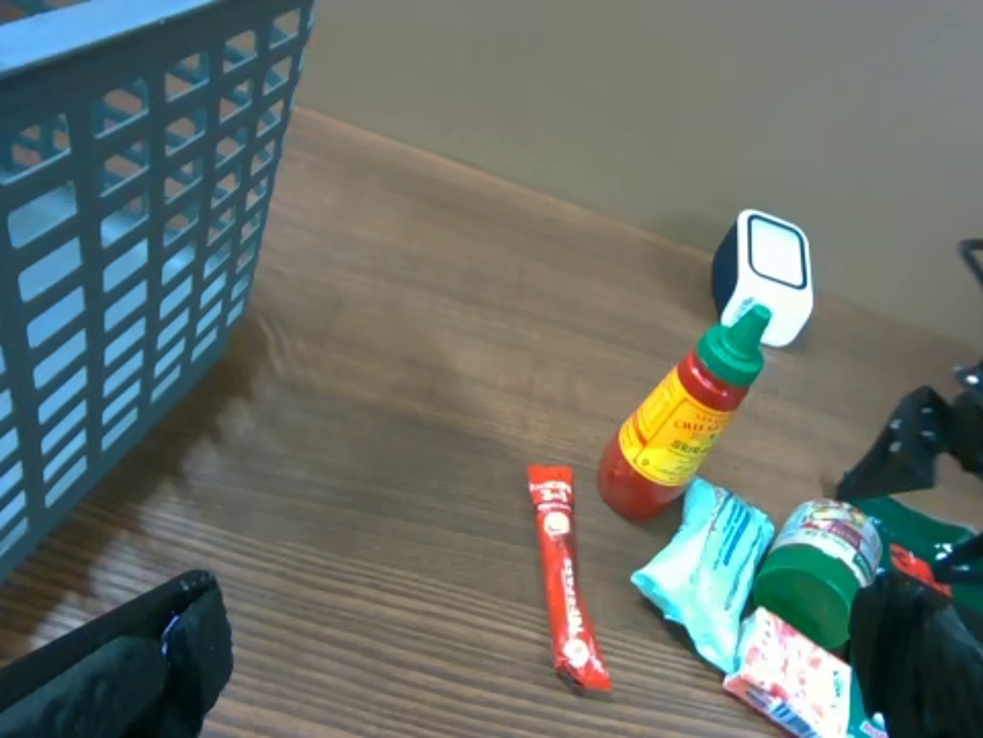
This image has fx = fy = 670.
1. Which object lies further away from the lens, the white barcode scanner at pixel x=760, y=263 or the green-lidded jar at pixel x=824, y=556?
the white barcode scanner
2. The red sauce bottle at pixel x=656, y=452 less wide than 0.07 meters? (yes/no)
yes
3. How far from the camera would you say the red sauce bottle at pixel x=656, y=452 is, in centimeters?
44.2 centimeters
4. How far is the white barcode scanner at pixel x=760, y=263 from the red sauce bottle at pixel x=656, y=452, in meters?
0.333 meters
